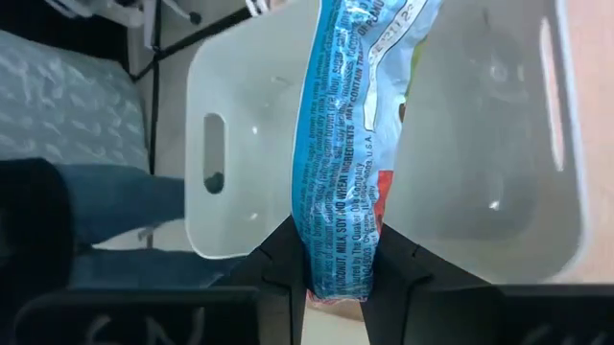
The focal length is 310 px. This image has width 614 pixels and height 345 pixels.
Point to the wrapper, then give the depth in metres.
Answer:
(335, 258), 0.076 metres

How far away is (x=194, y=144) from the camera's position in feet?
0.678

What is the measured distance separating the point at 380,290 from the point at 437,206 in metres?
0.129

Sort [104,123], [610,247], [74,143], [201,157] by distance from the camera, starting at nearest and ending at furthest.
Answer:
[610,247]
[201,157]
[74,143]
[104,123]

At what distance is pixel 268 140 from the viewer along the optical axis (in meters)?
0.239

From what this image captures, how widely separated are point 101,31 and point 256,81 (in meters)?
2.356

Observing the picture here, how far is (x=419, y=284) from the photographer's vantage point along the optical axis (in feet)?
0.191

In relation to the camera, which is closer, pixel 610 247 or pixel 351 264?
pixel 351 264

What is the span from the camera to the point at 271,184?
0.231m

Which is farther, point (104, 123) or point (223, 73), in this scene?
point (104, 123)

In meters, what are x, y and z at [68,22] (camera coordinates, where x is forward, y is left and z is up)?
(1.846, 1.402, 0.890)

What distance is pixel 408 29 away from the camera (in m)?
0.074

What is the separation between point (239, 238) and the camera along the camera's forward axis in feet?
0.650

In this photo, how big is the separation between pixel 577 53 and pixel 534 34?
0.022 m

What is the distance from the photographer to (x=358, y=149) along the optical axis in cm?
7.5

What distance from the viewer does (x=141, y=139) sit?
1.978 meters

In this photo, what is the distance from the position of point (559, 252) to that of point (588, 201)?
0.092ft

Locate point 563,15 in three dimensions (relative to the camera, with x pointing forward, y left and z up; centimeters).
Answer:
(16.0, -13.4, 8.0)
